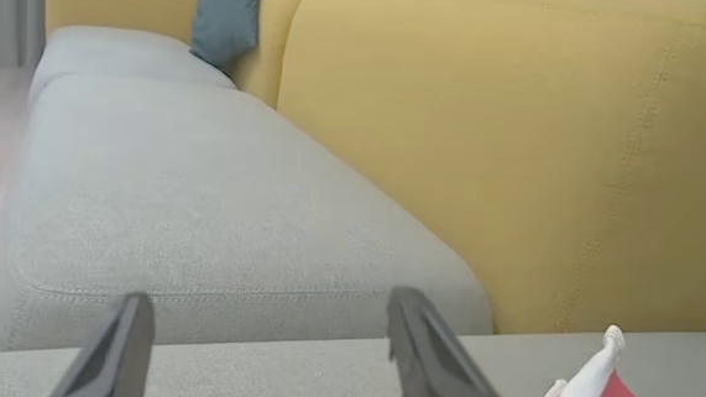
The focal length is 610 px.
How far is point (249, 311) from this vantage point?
0.589 metres

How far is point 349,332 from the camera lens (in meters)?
0.632

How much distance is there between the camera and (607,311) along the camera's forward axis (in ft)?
2.353

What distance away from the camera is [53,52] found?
1851mm

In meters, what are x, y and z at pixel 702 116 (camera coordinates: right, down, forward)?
(0.348, -0.080, 0.664)

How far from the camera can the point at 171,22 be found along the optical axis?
2.613m

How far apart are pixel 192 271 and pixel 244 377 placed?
0.722ft

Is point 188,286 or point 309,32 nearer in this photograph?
point 188,286

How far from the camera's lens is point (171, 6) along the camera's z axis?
2.597 meters

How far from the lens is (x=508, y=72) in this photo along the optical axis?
2.668 feet

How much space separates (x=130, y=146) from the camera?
873 millimetres

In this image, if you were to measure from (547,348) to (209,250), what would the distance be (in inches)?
13.04

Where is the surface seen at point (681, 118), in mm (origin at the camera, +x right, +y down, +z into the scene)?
(326, -78, 660)

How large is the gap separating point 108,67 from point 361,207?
1.037m

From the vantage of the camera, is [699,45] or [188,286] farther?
[699,45]

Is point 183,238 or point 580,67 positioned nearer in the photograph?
point 183,238

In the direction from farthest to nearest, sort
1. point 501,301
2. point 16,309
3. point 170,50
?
1. point 170,50
2. point 501,301
3. point 16,309

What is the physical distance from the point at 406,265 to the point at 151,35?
1.938 m

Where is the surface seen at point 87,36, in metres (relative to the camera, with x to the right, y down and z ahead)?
(-0.923, -0.569, 2.058)

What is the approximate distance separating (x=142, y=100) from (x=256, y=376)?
0.937 meters

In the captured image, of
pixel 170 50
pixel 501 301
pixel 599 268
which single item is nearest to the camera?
pixel 599 268

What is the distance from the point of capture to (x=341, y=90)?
1.270 m

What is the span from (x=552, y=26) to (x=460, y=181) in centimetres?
22.3
